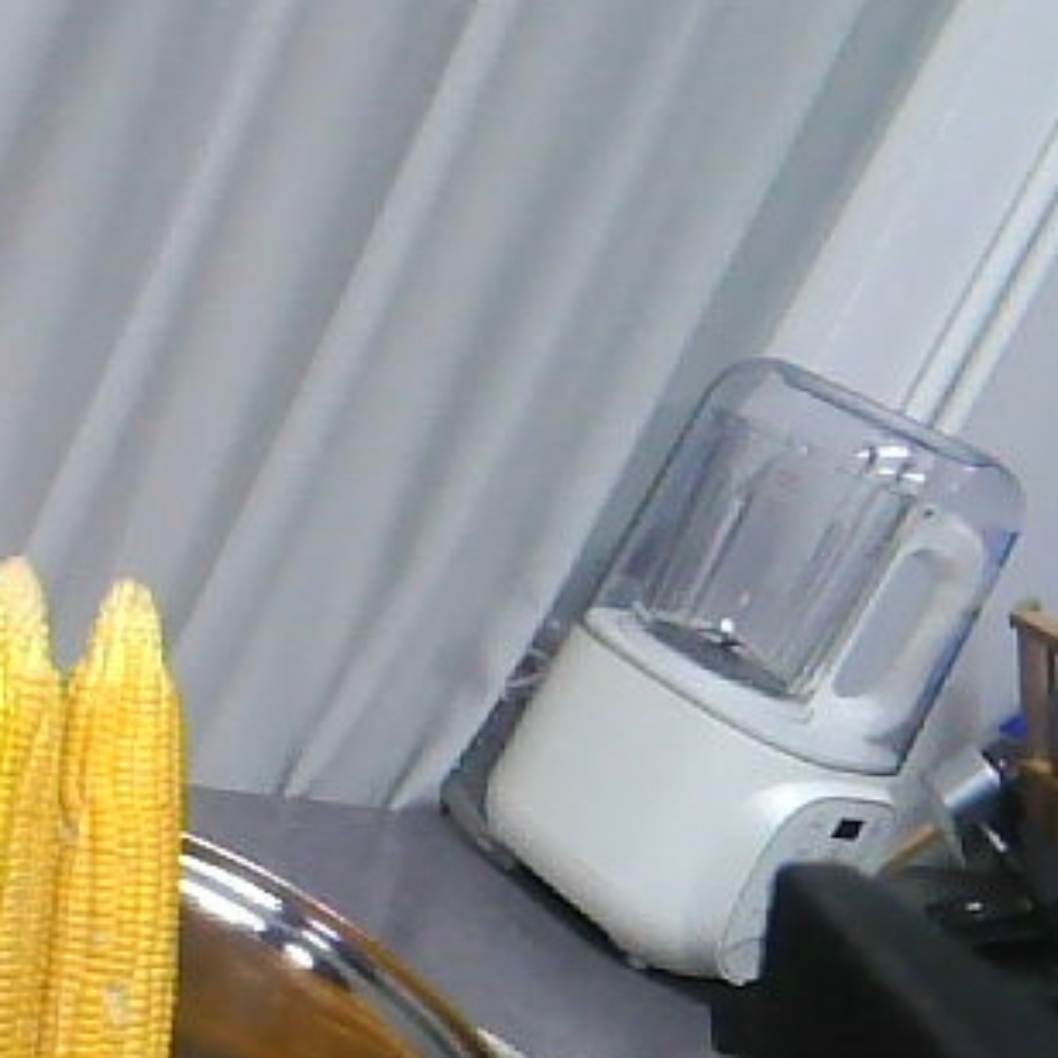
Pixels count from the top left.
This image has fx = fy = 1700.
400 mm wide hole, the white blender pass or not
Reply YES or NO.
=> YES
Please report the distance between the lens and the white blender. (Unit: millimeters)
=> 994
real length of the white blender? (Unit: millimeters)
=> 362
